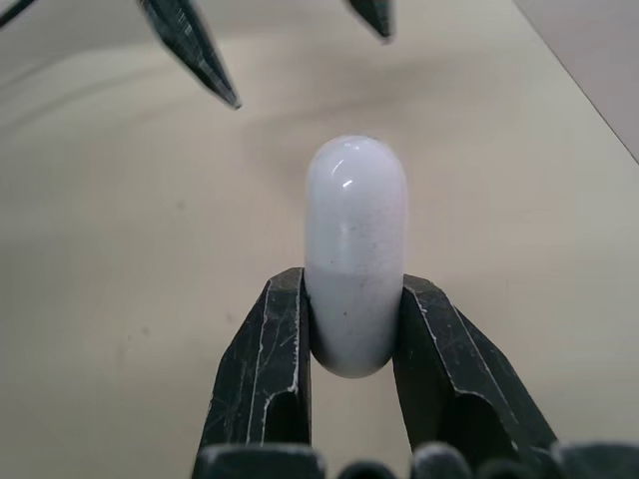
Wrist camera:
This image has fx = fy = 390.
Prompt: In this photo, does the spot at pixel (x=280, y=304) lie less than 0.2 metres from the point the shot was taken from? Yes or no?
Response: Yes.

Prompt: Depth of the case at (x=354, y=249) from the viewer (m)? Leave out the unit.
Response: 0.07

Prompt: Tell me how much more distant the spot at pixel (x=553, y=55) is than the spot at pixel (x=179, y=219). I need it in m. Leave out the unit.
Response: 0.06

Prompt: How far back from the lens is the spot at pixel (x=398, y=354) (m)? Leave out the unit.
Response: 0.08

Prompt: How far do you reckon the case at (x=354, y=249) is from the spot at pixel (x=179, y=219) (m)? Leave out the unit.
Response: 0.15

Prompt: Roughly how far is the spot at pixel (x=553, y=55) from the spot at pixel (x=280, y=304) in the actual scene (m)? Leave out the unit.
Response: 0.29

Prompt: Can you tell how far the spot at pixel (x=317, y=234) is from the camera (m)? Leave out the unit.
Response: 0.08

